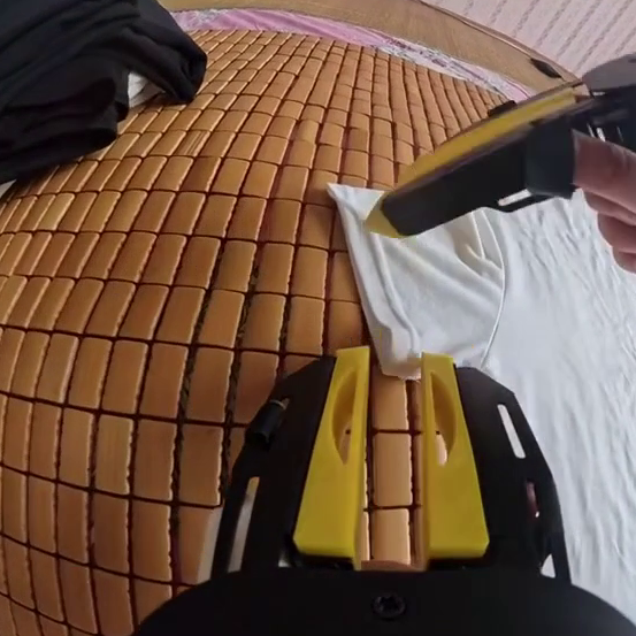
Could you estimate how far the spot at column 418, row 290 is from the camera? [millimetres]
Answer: About 224 mm.
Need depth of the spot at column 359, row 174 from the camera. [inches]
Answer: About 11 in.
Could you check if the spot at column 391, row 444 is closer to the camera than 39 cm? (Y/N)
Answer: Y.
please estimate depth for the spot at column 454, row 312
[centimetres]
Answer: About 22 cm.
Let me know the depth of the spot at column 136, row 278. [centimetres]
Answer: About 21 cm.
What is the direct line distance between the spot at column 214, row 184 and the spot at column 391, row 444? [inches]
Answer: About 9 in.
